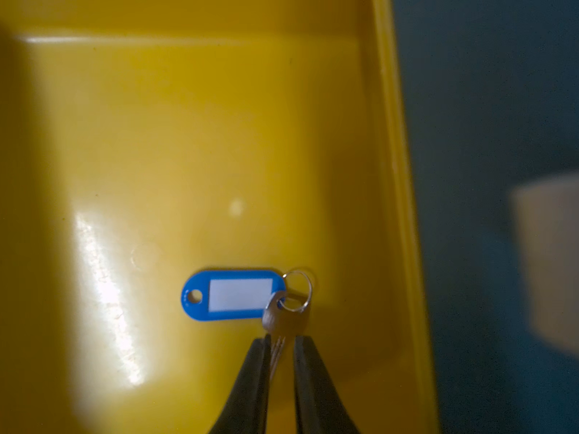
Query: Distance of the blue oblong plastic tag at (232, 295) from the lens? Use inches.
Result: about 4.4in
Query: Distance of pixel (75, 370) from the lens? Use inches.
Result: about 3.7in
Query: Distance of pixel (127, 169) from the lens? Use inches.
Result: about 3.9in
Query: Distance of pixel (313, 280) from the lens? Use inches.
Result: about 5.1in
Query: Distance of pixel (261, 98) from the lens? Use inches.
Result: about 4.7in
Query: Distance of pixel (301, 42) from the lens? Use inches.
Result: about 4.9in
